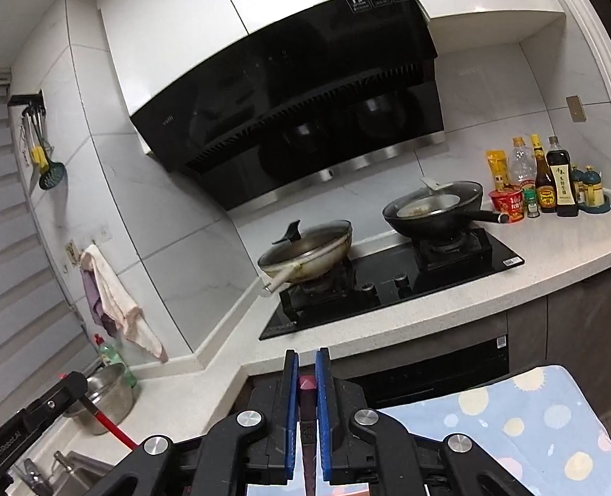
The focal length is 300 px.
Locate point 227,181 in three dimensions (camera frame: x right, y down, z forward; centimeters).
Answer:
(-28.6, -25.3, 107.4)

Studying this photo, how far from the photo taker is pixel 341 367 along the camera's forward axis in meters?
0.683

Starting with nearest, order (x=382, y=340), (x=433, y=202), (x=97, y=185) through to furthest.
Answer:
(x=382, y=340), (x=97, y=185), (x=433, y=202)

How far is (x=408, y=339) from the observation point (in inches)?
24.37

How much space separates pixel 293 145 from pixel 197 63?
1.419ft

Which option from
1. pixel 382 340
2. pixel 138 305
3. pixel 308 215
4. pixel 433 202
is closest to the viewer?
pixel 382 340

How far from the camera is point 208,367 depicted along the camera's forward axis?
0.782 metres

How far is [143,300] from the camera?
754 millimetres

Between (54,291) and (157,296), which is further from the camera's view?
(54,291)

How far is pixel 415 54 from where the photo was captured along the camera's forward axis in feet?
2.157

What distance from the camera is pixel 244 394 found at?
706 mm

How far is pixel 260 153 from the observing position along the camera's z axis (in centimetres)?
100.6

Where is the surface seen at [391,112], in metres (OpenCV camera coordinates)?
(0.280, -0.456, 0.895)

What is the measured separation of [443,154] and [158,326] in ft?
3.734

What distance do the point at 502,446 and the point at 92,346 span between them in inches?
48.48

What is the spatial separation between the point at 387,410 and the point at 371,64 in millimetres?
818

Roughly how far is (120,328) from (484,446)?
1.006 metres

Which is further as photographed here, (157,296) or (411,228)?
(411,228)

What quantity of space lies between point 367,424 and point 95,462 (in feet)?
2.765

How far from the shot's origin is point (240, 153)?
3.271ft

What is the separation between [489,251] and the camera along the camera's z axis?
2.388ft

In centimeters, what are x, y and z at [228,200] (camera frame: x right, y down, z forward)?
(-29.8, -19.0, 114.3)

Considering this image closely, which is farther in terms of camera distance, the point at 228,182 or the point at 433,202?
the point at 228,182
